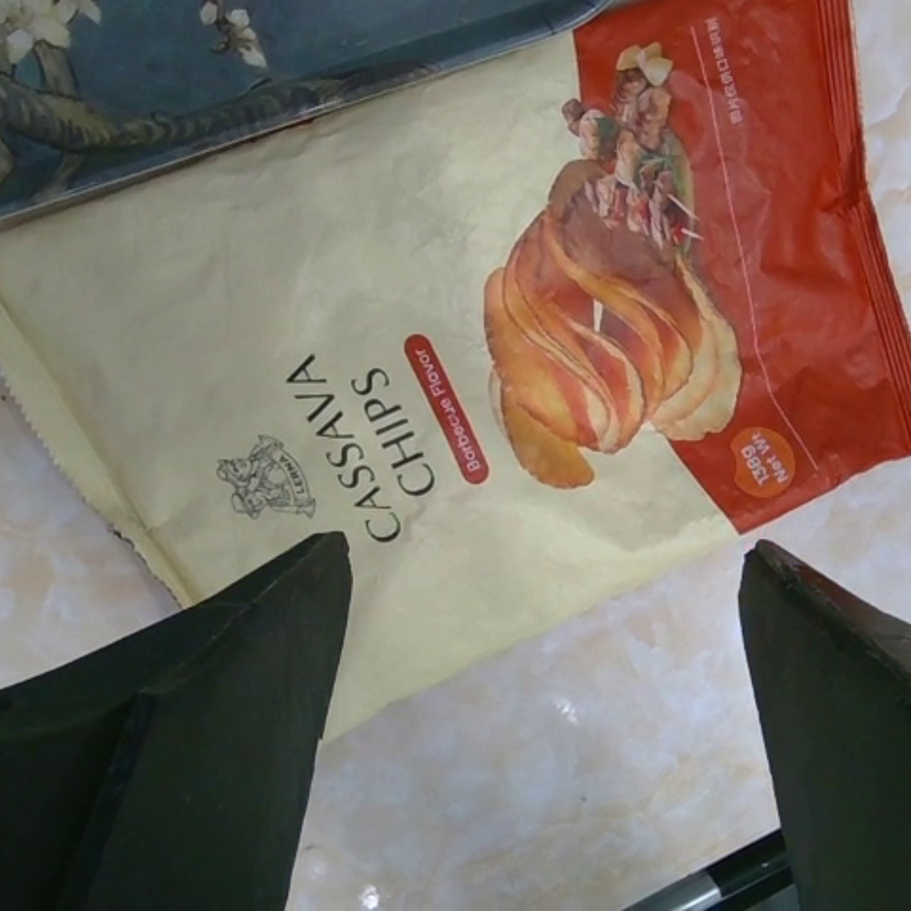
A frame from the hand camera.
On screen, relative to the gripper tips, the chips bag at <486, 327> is higher.
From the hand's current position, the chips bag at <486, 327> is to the left.
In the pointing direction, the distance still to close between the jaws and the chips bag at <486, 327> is 12.0 centimeters.
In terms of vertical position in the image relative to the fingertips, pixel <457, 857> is further down.
